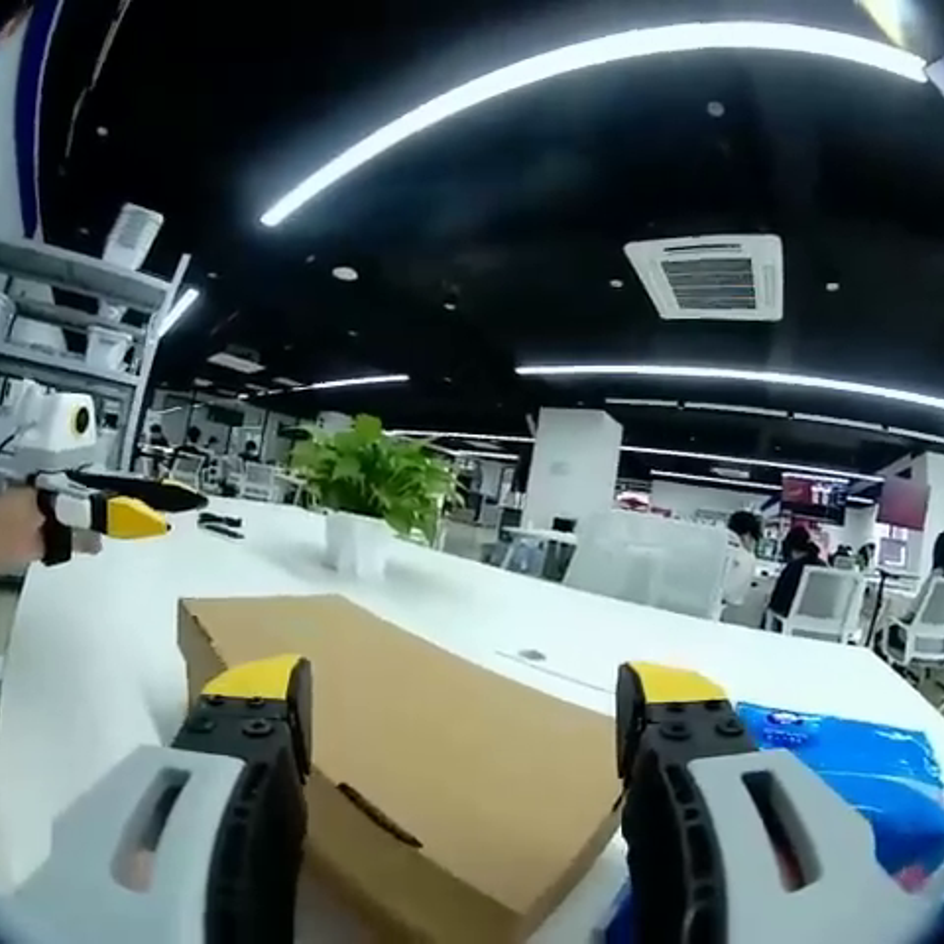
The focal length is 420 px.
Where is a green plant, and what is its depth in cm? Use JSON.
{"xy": [358, 471], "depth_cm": 79.2}
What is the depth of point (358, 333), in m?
4.23
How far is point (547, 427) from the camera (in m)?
5.25
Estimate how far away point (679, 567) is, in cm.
100.1
